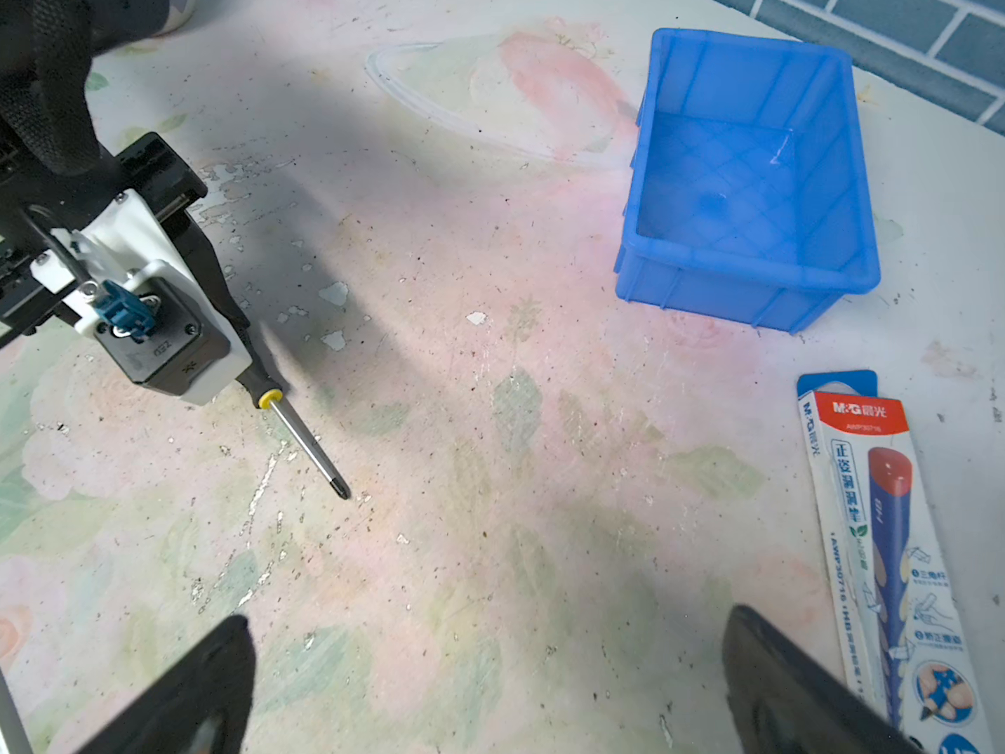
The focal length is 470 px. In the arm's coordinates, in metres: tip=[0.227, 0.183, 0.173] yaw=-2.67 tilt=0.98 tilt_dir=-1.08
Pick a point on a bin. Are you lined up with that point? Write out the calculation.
Bin: at (742, 293)
Where the gripper would land if it went straight down: (482, 637)
Offset right in the image ≈ 0.155 m
Offset up in the image ≈ 0.169 m
Image right, in the arm's axes = (cos(yaw), sin(yaw)) = (cos(-2.67), sin(-2.67)) = (-0.891, -0.454)
Image up, in the arm's axes = (-sin(yaw), cos(yaw)) = (0.454, -0.891)
Move = offset right · image right + offset up · image up = 0.155 · (-0.891, -0.454) + 0.169 · (0.454, -0.891) = (-0.061, -0.221) m
Target = tip + move = (0.227, 0.183) + (-0.061, -0.221) = (0.166, -0.038) m
Length of the move = √((-0.061)² + (-0.221)²) = 0.229 m
Lined up (within 0.02 m)? 0.229 ≥ 0.02, so no
